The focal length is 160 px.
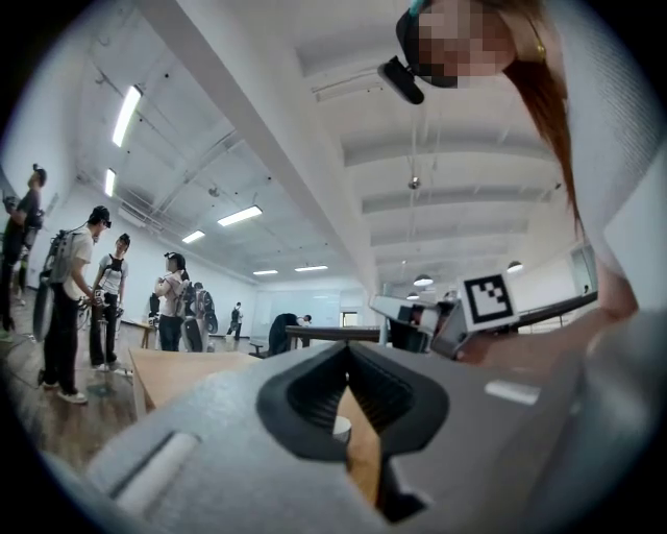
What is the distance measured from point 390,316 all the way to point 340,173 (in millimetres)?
2314

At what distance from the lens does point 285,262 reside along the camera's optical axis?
18.382 ft

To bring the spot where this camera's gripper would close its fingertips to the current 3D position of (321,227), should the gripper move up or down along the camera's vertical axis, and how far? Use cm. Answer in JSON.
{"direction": "up", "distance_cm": 47.8}

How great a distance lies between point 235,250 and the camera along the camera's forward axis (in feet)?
15.910

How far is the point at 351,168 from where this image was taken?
7.864 feet

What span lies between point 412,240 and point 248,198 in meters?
4.182

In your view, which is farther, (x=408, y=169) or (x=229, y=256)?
(x=229, y=256)

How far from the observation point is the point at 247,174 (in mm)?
2426

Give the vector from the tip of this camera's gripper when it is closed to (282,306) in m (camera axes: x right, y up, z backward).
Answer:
(-1.784, -1.305, -4.880)

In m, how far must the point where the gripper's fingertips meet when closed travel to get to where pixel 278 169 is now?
1.271

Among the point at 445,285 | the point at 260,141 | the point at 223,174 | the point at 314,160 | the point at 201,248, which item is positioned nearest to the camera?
the point at 260,141

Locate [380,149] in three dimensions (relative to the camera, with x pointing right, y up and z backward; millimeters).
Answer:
(661, 1722, -1985)

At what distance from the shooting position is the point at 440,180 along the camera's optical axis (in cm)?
245.0

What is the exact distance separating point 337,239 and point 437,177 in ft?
7.543

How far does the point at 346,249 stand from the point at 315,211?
89.4cm

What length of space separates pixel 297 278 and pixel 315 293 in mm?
931

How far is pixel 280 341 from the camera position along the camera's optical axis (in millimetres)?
1808

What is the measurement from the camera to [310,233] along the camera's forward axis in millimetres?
4278

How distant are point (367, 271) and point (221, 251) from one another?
14.813ft

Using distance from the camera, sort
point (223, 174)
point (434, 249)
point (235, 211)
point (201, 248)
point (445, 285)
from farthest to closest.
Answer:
1. point (445, 285)
2. point (434, 249)
3. point (201, 248)
4. point (235, 211)
5. point (223, 174)

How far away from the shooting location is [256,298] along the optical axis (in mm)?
5309

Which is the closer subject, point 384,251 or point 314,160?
point 314,160

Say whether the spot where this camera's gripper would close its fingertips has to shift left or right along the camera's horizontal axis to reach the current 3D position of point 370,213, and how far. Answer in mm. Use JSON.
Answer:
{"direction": "right", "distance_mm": 721}

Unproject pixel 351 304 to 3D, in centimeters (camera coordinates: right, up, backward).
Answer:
(48.7, -123.2, -490.1)

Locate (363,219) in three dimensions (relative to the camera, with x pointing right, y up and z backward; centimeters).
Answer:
(62.0, 106.3, -353.4)

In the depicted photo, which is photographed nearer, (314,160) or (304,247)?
(314,160)

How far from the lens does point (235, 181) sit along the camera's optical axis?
253.9cm
